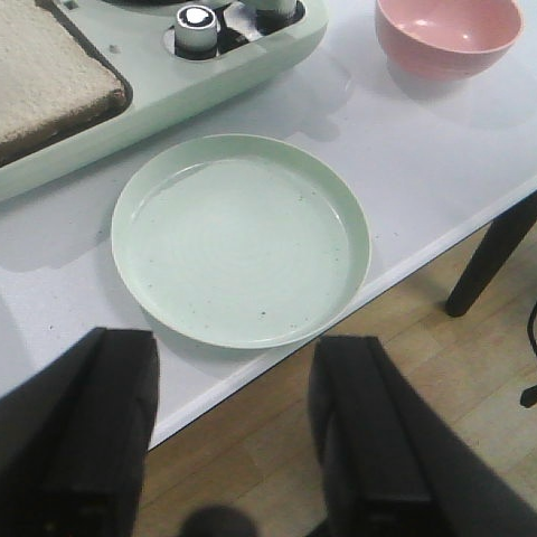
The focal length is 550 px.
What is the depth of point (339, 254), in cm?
40.6
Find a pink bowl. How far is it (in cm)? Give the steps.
Location: (483, 27)
Endpoints: (379, 40), (515, 40)
Apparent span = 515 − 379 = 136 px
True span ≈ 12.1 cm
Distance = focal length × true span ÷ apparent span = 550 × 12.1 ÷ 136 = 48.9 cm
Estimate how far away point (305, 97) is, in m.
0.51
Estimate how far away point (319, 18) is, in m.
0.48
